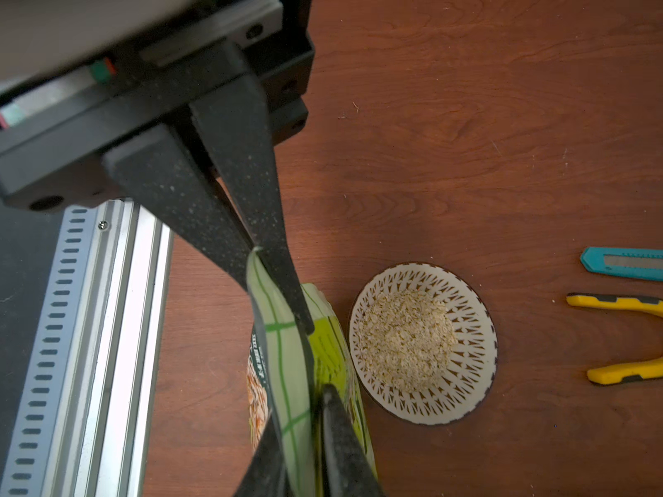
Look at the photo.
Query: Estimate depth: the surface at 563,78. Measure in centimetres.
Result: 36.7 cm
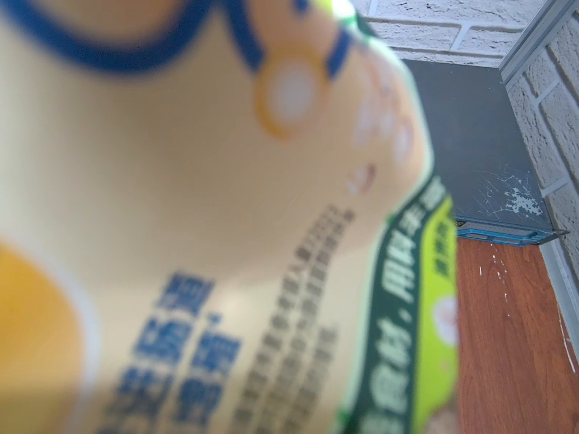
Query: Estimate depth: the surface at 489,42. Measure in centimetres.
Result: 45.9 cm
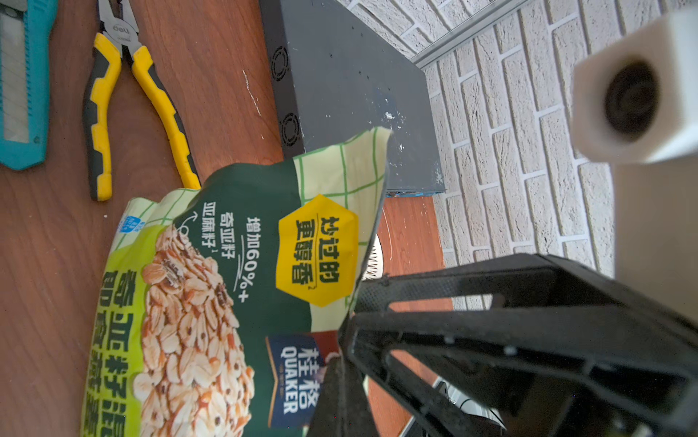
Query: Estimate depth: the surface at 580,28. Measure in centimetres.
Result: 47.9 cm
